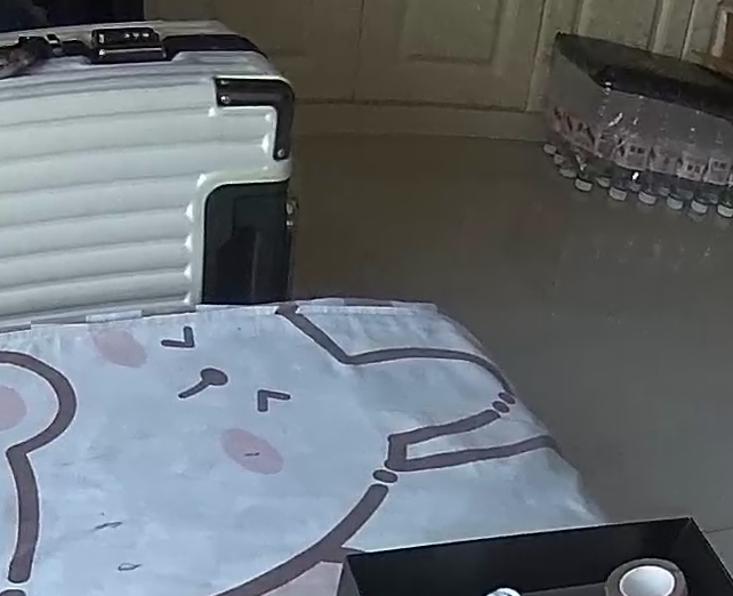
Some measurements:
In camera coordinates, the bear-print cloth at 22,517 has a depth of 44 centimeters.
In camera coordinates, the brown tape roll at 647,586 has a depth of 41 centimeters.
In camera coordinates, point 152,74 has a depth of 58 centimeters.
In camera coordinates, point 670,300 has a depth of 120 centimeters.
In camera coordinates, point 618,39 has a depth of 162 centimeters.
In camera coordinates, point 96,563 has a depth of 42 centimeters.
Between point 21,137 and point 214,539, the one that lies farther from the camera is point 21,137.
